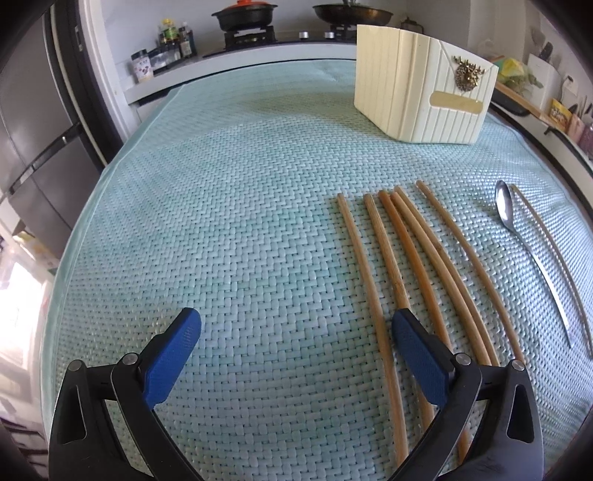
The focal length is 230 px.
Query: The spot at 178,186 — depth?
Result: 0.191 m
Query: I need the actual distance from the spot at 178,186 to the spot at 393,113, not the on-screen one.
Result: 0.229 m
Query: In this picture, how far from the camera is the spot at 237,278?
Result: 0.133 m
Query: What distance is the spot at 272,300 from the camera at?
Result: 0.124 m
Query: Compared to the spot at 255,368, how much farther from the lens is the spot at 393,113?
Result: 0.094 m
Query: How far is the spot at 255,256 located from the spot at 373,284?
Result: 0.073 m
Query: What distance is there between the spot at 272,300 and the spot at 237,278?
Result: 0.026 m
